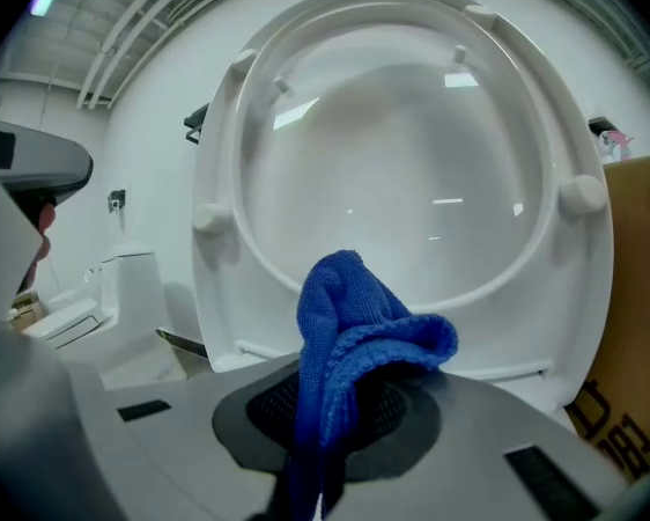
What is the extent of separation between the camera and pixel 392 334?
0.241 feet

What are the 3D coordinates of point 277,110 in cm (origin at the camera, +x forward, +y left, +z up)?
(21.1, 7.3, 22.4)

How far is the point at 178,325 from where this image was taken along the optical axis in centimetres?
84.6

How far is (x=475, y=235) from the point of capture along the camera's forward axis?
0.430 ft

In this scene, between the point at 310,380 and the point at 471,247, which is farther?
the point at 471,247

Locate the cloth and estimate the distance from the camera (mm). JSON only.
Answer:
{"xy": [349, 314], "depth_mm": 86}

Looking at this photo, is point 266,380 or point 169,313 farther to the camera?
point 169,313

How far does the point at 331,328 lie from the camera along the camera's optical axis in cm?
8.2

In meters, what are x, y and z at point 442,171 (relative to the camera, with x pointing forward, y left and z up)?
(0.142, -0.115, 0.088)

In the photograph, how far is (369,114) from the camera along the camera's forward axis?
16.7 cm

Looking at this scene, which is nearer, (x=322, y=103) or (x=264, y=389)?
(x=264, y=389)

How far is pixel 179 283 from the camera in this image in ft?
2.504

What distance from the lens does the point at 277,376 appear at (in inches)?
2.73

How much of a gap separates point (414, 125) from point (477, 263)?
0.515 feet

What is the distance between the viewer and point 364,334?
7.5 centimetres

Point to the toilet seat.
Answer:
(223, 256)

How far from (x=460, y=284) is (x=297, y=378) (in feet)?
0.515

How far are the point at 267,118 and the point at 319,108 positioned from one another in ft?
0.279

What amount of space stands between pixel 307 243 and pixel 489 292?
0.192 m
